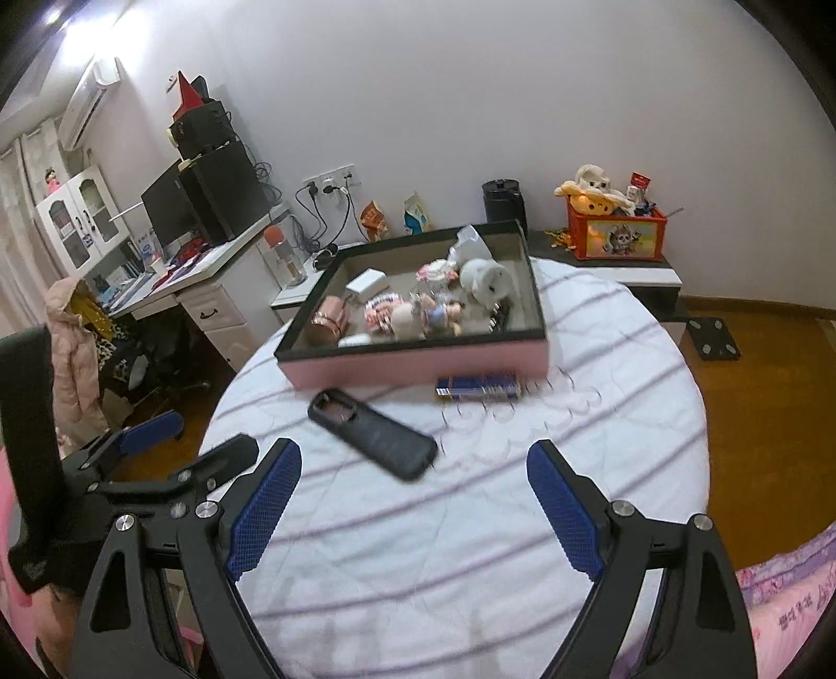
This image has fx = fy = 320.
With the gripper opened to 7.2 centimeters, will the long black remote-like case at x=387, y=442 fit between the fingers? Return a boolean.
true
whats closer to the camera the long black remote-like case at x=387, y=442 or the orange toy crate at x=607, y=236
The long black remote-like case, by the look of it.
